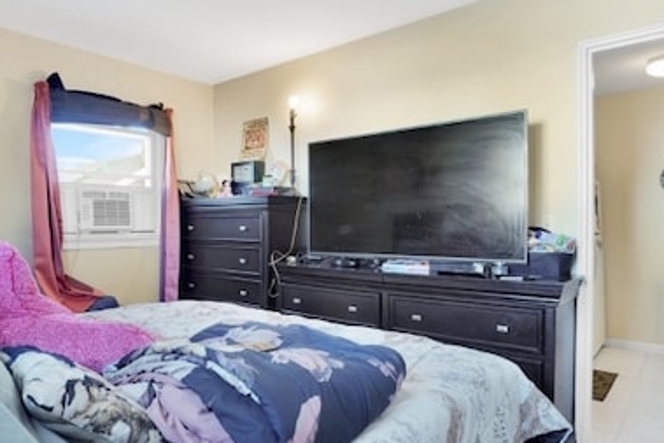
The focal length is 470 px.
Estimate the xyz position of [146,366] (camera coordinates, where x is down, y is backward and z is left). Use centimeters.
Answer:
(34, -102, 43)

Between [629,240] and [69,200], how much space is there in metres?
4.85

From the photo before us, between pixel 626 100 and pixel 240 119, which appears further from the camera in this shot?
pixel 626 100

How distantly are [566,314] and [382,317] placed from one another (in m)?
0.85

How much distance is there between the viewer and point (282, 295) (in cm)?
302

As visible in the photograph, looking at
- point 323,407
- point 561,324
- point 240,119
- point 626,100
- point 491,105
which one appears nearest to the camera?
point 323,407

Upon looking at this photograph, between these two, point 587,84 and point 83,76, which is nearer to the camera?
point 587,84

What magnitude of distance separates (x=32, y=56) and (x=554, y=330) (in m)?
3.33

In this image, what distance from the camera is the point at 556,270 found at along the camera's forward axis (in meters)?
2.41

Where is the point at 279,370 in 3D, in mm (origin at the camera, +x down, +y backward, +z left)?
(308, -952, 114)

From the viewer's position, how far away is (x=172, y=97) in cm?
367

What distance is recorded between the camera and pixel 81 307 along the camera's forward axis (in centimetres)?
274

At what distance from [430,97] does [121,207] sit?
2269mm

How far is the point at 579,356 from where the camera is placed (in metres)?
2.56

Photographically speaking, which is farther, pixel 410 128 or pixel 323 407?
pixel 410 128

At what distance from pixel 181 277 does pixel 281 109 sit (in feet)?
5.03

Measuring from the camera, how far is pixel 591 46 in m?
2.54

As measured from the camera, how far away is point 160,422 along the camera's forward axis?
845 mm

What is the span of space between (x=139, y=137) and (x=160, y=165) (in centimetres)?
27

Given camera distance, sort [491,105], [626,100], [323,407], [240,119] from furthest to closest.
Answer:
[626,100] → [240,119] → [491,105] → [323,407]

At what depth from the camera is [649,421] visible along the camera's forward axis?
3.09m

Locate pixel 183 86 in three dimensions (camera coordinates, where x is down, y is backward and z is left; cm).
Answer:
(-113, -376, 126)

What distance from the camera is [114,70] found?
128 inches
